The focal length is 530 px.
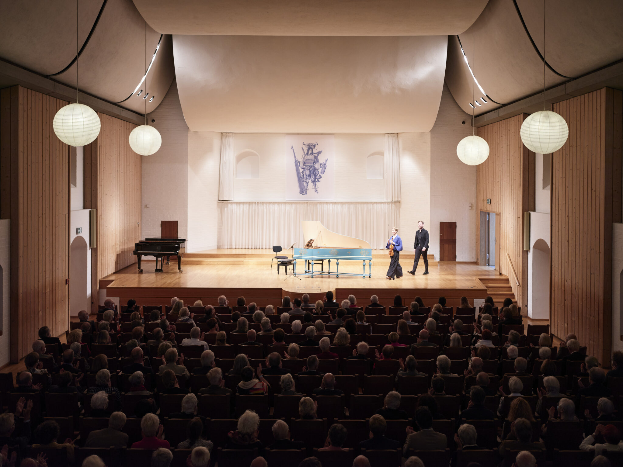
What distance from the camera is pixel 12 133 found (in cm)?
930

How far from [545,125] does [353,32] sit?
4.81 m

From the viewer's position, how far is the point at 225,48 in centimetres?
1336

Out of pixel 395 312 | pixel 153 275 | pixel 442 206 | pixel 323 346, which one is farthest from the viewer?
pixel 442 206

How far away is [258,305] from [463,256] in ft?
25.0

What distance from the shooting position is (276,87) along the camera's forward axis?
14.2 m

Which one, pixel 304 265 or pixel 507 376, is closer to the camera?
pixel 507 376

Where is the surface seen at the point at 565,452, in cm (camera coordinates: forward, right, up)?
(372, 180, -155)

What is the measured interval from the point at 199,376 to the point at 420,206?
41.5 ft

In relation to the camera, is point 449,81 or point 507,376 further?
point 449,81

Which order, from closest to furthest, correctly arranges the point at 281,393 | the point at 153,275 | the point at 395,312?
the point at 281,393, the point at 395,312, the point at 153,275

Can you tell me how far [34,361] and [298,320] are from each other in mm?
3182

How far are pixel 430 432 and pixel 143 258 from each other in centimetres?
1364

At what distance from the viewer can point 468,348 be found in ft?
21.6

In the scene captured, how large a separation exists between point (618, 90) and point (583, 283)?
11.5 ft

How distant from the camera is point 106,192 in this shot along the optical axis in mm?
13664

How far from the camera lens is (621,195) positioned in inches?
362

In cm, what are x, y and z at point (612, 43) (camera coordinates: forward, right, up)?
(793, 454, 286)

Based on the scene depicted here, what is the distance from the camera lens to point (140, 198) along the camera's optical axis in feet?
53.7

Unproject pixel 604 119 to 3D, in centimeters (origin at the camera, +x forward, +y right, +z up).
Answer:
(921, 513, 199)

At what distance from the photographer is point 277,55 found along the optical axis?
13359mm

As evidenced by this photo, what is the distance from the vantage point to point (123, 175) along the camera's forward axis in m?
14.9

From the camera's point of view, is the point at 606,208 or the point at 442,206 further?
the point at 442,206
